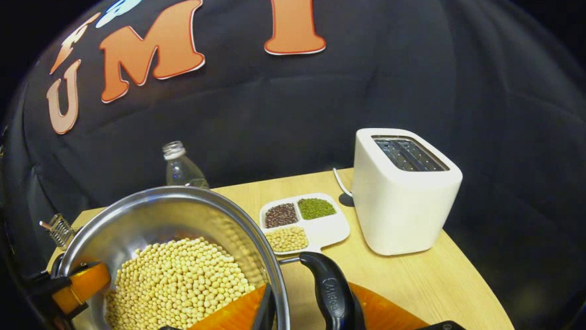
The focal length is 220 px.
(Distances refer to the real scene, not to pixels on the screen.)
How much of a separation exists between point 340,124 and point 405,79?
0.881 feet

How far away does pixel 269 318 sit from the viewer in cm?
8.8

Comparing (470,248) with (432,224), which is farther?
(470,248)

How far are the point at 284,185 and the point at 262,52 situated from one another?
39.9cm

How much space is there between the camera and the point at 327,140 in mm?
606

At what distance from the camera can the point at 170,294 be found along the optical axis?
0.471 ft

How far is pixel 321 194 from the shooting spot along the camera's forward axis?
0.447 metres

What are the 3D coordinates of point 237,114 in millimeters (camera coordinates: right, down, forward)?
(-149, -155, 544)

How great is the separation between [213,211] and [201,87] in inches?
17.95

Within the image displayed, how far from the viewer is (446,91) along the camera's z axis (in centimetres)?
55.2

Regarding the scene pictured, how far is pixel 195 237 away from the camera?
0.203m

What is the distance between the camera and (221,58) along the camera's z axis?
46.7 cm

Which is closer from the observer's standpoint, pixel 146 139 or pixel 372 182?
pixel 372 182

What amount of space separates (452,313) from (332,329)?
0.767 feet

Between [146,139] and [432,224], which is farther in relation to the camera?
[146,139]

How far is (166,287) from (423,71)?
813 mm

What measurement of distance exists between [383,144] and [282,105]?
0.316m

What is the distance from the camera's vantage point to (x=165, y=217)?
0.649 feet

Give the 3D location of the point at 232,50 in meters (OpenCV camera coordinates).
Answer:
(-0.157, -0.342, 0.462)

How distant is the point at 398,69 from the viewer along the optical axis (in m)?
0.522

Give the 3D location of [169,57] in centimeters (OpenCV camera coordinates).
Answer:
(-32.9, -34.0, 43.0)
